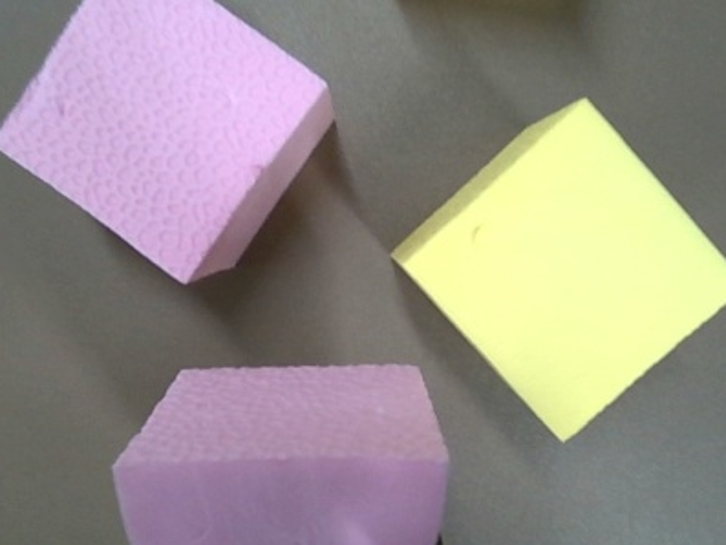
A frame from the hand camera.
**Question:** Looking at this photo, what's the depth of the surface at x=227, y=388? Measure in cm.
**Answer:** approx. 15 cm

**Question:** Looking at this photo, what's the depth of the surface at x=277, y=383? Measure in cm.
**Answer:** approx. 16 cm

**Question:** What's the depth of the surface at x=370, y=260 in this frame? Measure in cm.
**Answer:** approx. 24 cm

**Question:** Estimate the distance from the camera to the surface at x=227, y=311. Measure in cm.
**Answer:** approx. 24 cm

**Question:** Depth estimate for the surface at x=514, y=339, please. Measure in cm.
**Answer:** approx. 18 cm

